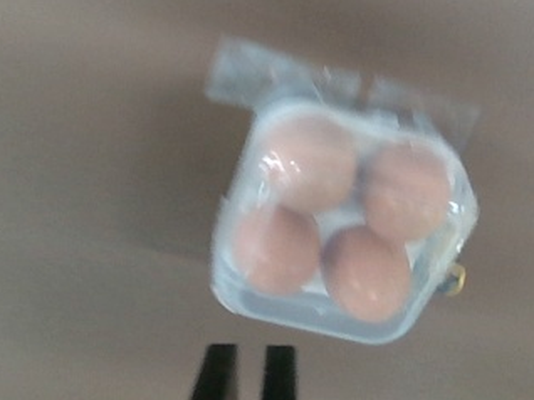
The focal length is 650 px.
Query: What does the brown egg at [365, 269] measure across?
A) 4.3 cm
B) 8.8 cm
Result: A
